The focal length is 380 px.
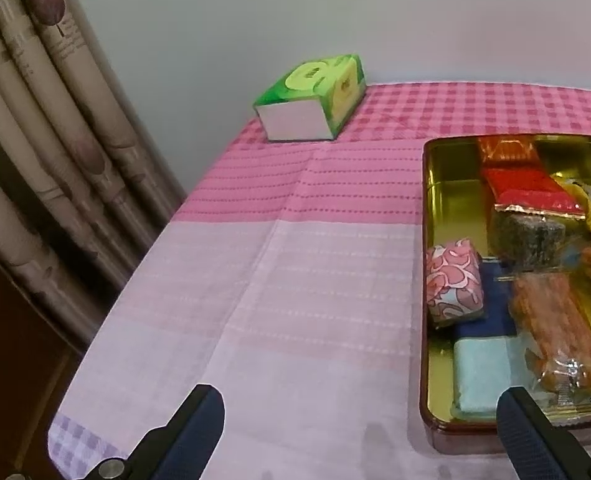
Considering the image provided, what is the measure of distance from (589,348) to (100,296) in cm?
84.4

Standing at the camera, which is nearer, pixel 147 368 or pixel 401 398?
pixel 401 398

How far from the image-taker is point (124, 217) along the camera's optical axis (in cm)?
78.9

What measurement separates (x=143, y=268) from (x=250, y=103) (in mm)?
377

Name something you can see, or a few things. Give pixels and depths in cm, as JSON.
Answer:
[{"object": "pale blue packet", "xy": [482, 376], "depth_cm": 17.4}, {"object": "green tissue box", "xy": [311, 96], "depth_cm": 40.4}, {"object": "red packet", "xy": [529, 186], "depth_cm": 22.7}, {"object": "gold tin", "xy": [444, 186], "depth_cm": 31.0}, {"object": "pink tablecloth", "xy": [283, 261], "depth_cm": 31.5}, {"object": "pink patterned candy", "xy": [454, 284], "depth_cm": 19.7}]

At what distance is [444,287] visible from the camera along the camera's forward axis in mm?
200

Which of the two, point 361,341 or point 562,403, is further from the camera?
point 361,341

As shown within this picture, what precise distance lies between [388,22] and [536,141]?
293 mm

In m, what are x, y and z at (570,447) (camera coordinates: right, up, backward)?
(0.060, -0.045, -0.059)

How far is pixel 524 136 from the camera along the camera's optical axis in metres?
0.262

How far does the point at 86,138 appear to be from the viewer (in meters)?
0.682

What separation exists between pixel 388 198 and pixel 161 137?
0.622 m

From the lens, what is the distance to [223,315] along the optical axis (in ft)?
0.964

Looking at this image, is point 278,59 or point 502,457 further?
point 278,59

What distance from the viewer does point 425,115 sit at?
415 mm

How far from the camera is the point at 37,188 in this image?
58.9 centimetres

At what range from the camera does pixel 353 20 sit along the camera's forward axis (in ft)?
1.520

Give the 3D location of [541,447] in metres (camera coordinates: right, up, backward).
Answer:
(0.054, -0.046, -0.063)
